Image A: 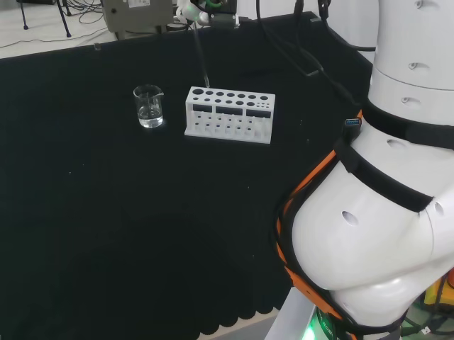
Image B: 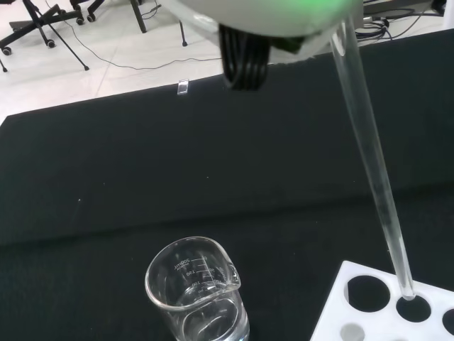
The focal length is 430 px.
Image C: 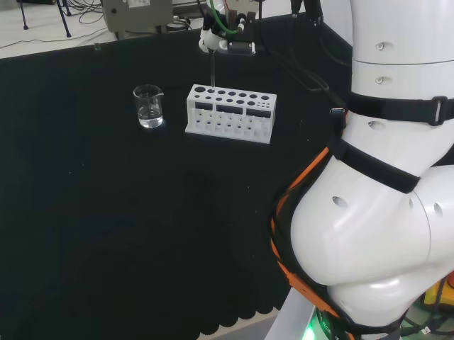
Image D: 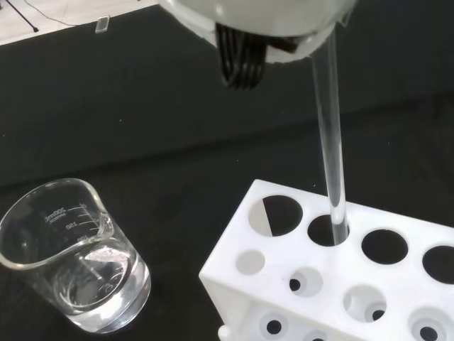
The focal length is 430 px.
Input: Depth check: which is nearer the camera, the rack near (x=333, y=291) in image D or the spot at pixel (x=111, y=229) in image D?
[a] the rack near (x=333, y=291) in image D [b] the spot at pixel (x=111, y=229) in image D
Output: a
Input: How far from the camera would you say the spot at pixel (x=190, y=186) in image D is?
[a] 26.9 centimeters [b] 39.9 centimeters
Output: b
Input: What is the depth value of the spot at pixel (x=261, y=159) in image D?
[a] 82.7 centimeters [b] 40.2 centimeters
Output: b
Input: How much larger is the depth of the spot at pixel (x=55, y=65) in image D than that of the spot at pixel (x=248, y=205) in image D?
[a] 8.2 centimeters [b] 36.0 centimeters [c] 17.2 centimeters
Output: b
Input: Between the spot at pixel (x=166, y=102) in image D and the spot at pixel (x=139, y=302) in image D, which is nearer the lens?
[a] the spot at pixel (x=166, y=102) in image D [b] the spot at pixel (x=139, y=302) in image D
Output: b
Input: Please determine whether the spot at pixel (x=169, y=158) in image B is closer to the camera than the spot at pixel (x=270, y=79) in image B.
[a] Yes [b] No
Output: a
